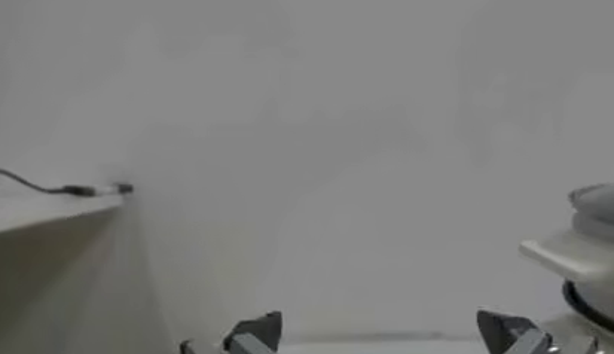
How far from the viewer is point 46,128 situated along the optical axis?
27.00 inches

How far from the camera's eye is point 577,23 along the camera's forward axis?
1.928ft

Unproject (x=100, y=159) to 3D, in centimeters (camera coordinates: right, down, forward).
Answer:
(-27.2, -2.1, 67.8)

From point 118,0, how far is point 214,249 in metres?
0.343

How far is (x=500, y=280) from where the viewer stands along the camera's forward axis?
618 millimetres

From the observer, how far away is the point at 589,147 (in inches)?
23.37

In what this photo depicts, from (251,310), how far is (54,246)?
28.2 cm

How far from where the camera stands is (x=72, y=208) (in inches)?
22.47

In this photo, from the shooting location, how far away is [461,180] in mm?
618

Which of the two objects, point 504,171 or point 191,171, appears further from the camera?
point 191,171

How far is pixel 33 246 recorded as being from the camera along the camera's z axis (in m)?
0.694

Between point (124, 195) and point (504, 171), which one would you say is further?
point (124, 195)

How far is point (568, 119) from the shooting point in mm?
595

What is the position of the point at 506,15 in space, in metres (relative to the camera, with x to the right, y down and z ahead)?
(0.250, -0.202, 0.599)

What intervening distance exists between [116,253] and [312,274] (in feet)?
0.877

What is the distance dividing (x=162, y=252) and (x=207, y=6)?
325 millimetres

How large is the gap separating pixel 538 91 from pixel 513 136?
0.064 metres

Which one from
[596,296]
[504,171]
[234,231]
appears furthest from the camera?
[234,231]

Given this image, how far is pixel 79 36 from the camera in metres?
0.674

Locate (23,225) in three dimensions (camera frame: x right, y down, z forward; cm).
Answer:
(-27.2, 4.8, 49.6)

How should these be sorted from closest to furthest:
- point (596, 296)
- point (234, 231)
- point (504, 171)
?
point (596, 296), point (504, 171), point (234, 231)

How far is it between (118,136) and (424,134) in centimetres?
40.2
